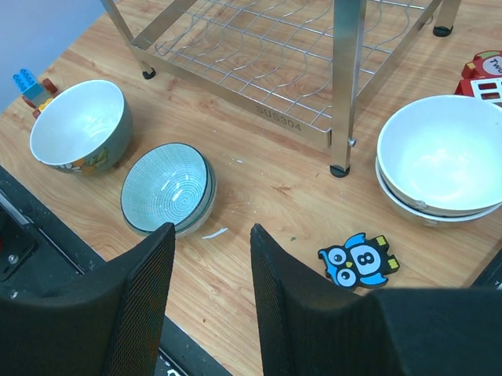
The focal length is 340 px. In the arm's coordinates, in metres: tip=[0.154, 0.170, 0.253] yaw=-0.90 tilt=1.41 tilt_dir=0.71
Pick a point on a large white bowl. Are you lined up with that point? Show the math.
Large white bowl: pixel (456, 149)
Spot straight below the gripper: (285, 320)
Error right in the picture ~ 0.187 m
Error up in the picture ~ 0.140 m
Picture right, in the arm's axes = (cos(yaw), sin(yaw)) = (cos(-0.90), sin(-0.90)) = (0.622, -0.783)
Picture up, in the arm's axes = (-sin(yaw), cos(yaw)) = (0.783, 0.622)
Move = error right * picture right + error up * picture up = 0.187 * (0.622, -0.783) + 0.140 * (0.783, 0.622) = (0.226, -0.059) m
Target = tip + move = (0.154, 0.170) + (0.226, -0.059) = (0.380, 0.111) m
Length of the move = sqrt(0.226**2 + (-0.059)**2) = 0.234 m
Lined up (within 0.02 m)? 0.234 >= 0.02, so no
